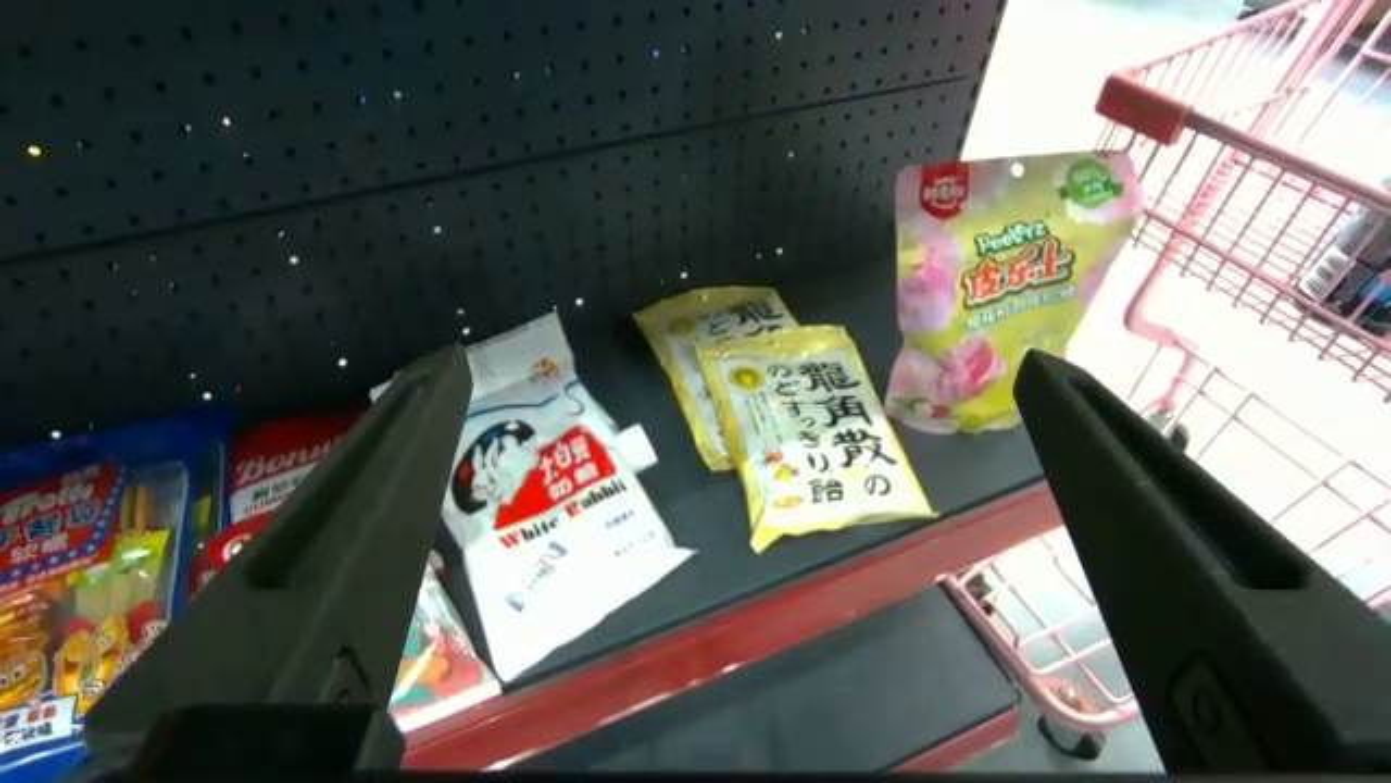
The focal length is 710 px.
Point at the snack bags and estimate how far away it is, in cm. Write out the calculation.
Location: (805, 425)
Edges: (730, 454), (883, 410)
Size in the image = sqrt((883 - 730)**2 + (454 - 410)**2) = 159 px
Physical size ~ 12.4 cm
Depth = focal length * physical size / size in the image = 710 * 12.4 / 159 = 55.4 cm
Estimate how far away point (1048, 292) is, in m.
0.496
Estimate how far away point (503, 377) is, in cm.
51.5
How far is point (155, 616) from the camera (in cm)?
41.0
